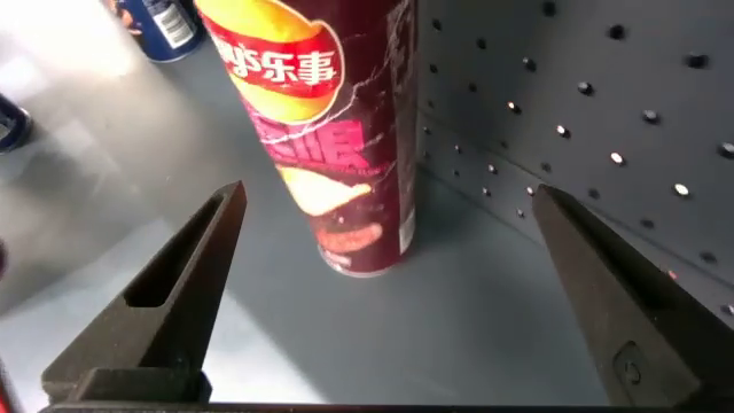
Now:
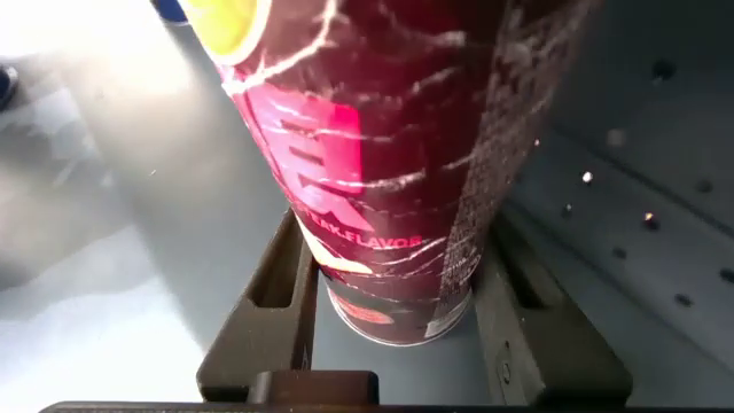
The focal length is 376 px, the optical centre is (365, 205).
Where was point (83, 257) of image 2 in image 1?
[126, 242]
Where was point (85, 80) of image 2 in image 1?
[92, 112]
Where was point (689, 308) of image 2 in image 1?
[520, 216]
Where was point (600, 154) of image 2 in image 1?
[457, 132]
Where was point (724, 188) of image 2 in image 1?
[507, 144]
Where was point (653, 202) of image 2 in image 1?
[486, 156]
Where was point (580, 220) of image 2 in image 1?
[460, 174]
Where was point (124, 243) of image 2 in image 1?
[156, 229]
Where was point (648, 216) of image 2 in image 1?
[487, 164]
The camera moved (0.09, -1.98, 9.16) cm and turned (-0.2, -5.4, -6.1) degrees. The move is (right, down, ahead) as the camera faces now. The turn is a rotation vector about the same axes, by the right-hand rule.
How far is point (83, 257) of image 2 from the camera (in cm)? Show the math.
Match in image 1: (126, 242)
Lens distortion: small
With the camera's turn undone = (126, 242) rotated by (0.2, 5.4, 6.1) degrees = (171, 216)
Parallax in x = 171 − 83 = 88 px
Pixels from centre = 171 − 365 = -194 px
Depth = (focal length × move right − pixels from centre × move ahead) / parallax = (376 × 0.09 − (-194) × 9.16) / 88 = (33.84 − (-1777.04)) / 88 = 1810.88 / 88 = 20.6 cm
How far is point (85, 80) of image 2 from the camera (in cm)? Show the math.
Match in image 1: (92, 112)
Lens distortion: small
With the camera's turn undone = (92, 112) rotated by (0.2, 5.4, 6.1) degrees = (153, 91)
Parallax in x = 153 − 85 = 68 px
Pixels from centre = 153 − 365 = -212 px
Depth = (focal length × move right − pixels from centre × move ahead) / parallax = (376 × 0.09 − (-212) × 9.16) / 68 = (33.84 − (-1941.92)) / 68 = 1975.76 / 68 = 29.1 cm
